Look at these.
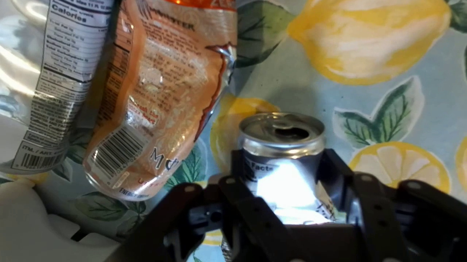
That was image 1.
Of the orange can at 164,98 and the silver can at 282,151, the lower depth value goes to the silver can.
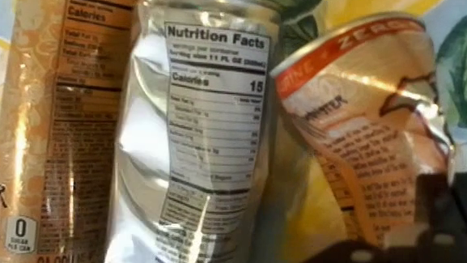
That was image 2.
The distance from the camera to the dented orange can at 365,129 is seven inches.
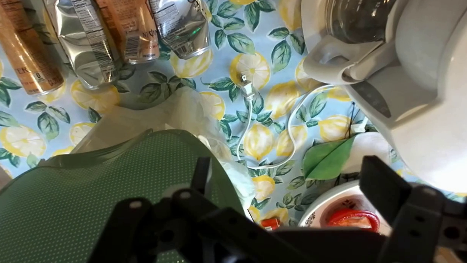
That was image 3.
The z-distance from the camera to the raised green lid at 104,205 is nine inches.
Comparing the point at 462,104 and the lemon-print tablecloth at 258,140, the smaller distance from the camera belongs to the point at 462,104.
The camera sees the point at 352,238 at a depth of four inches.
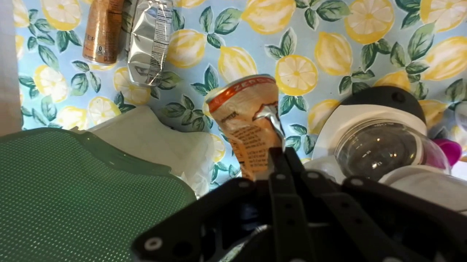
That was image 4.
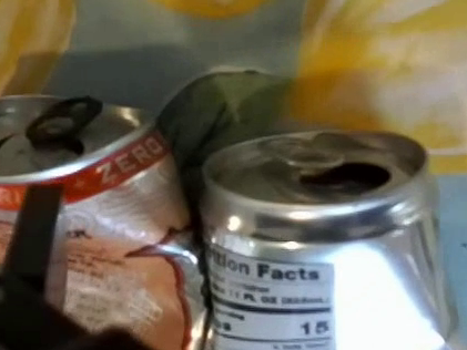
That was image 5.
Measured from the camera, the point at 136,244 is eight inches away.
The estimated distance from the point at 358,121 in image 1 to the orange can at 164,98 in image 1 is five inches.
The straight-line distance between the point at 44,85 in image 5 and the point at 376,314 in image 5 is four inches.
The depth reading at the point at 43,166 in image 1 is eight inches.
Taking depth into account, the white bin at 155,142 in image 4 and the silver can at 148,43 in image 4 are seven inches apart.
